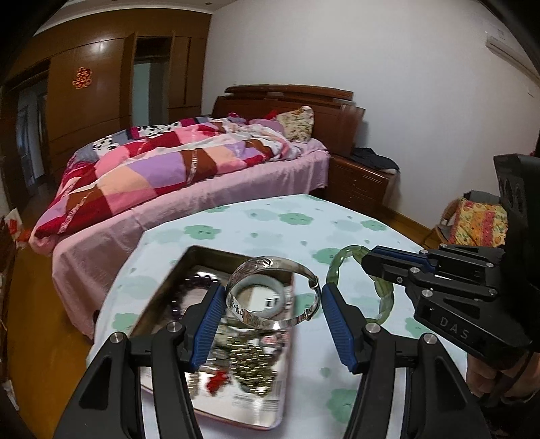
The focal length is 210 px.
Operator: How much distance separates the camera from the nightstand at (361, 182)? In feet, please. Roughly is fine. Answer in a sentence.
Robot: The camera sees the nightstand at (361, 182) at a depth of 5 feet.
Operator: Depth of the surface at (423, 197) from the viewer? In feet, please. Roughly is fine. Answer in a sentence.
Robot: Looking through the camera, the surface at (423, 197) is about 5 feet away.
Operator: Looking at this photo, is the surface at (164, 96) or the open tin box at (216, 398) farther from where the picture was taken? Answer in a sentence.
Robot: Of the two, the surface at (164, 96) and the open tin box at (216, 398), the farther is the surface at (164, 96).
